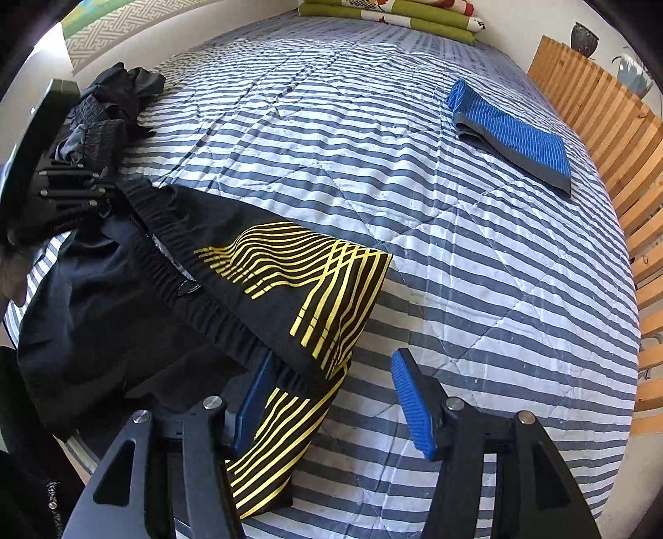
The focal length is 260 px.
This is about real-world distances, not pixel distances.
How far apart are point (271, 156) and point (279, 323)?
0.19 meters

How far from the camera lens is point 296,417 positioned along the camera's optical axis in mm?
124

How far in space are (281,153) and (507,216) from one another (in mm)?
240

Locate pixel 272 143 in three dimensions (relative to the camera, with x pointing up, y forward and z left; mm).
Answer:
(158, 239, 67)

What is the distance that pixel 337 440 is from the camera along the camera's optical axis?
14.3cm

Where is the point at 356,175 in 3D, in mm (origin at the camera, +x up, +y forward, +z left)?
(106, 219, -21)

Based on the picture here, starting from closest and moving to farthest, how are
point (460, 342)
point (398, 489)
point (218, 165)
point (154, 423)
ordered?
point (154, 423), point (398, 489), point (460, 342), point (218, 165)

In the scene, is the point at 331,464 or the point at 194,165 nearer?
the point at 331,464

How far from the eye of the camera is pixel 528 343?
16.5 cm

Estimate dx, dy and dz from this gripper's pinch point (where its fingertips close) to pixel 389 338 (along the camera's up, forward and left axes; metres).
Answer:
(0.004, 0.038, -0.036)

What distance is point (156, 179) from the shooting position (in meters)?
0.23

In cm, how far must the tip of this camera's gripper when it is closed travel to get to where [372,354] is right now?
4.2

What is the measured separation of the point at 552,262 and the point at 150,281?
1.186 ft

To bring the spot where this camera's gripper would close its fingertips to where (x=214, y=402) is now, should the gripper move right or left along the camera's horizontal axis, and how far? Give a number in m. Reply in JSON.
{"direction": "left", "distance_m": 0.040}

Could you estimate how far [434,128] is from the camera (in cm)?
25.6

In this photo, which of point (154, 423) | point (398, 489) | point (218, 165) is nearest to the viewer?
point (154, 423)

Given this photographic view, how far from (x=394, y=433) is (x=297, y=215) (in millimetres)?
178

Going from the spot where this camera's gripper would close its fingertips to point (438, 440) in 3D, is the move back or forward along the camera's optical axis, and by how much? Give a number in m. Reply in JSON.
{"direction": "back", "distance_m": 0.071}

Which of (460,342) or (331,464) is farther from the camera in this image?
(460,342)

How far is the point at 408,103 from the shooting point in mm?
277

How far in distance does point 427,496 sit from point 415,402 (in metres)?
0.12

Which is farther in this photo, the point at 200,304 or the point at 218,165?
the point at 218,165

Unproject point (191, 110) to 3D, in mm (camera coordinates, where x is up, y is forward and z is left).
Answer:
(285, 285, 225)

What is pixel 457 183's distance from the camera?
22.0 cm

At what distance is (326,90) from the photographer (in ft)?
0.94

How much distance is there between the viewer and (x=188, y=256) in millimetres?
143

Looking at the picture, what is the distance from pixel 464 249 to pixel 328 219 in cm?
11.6
